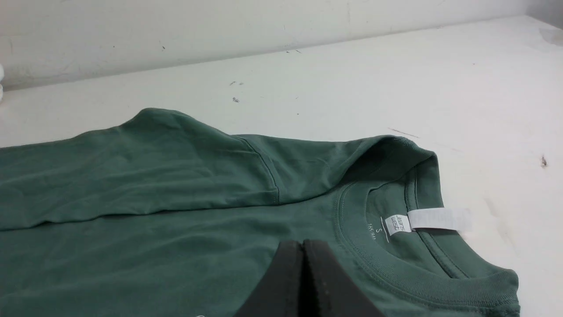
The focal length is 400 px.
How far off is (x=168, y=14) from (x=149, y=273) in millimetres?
538

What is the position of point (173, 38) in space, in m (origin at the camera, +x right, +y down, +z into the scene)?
(-0.212, -0.232, 0.728)

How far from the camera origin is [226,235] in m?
0.33

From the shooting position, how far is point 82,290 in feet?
0.98

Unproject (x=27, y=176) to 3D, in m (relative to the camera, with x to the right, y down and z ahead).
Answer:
(-0.271, 0.011, 0.413)

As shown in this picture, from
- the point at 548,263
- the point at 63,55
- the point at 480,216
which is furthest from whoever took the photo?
the point at 63,55

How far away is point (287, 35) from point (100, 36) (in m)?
0.34

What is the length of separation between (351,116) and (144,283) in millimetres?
301

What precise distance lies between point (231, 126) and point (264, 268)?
0.25 meters

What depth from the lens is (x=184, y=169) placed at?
425mm

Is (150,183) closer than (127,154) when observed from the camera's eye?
Yes

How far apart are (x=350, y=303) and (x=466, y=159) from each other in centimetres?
34.2

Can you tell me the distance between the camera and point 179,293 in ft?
0.93

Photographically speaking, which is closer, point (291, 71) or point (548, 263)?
point (548, 263)

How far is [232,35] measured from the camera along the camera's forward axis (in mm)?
733

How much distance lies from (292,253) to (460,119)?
402 millimetres

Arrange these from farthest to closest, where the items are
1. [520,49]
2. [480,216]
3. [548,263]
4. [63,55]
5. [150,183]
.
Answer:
1. [63,55]
2. [520,49]
3. [150,183]
4. [480,216]
5. [548,263]

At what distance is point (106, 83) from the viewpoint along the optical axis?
0.70 m

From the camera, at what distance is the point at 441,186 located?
1.158 feet

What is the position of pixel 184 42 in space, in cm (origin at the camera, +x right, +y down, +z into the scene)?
(-19.4, -22.6, 73.4)

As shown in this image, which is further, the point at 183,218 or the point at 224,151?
the point at 224,151

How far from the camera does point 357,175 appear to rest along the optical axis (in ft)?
1.25

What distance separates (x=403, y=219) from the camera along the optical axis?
1.035 ft
